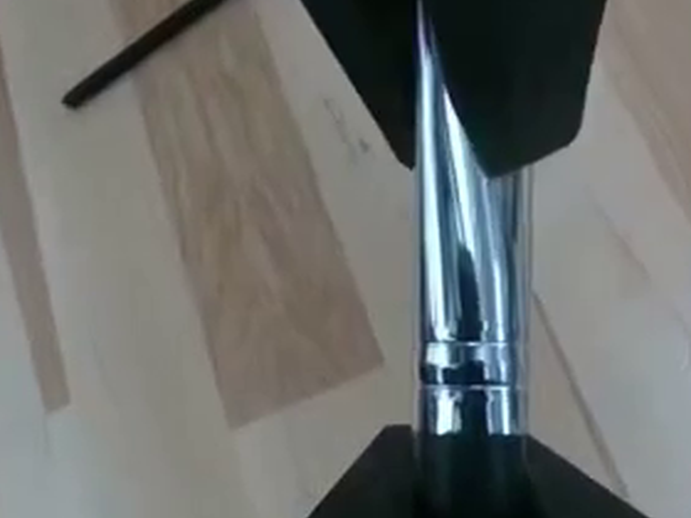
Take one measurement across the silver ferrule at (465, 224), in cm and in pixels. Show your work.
Real size ≈ 1.2 cm
Edge pixels: (420, 224), (526, 224)
Size in pixels = 526 - 420 = 106 px
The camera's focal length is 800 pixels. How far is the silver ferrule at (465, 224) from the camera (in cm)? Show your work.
Distance = focal length * real size / size in pixels = 800 * 1.2 / 106 = 9.1 cm
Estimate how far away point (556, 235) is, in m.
0.214
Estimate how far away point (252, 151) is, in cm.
24.5
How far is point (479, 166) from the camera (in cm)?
8.5
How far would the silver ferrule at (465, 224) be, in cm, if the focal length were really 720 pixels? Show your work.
Distance = focal length * real size / size in pixels = 720 * 1.2 / 106 = 8.2 cm
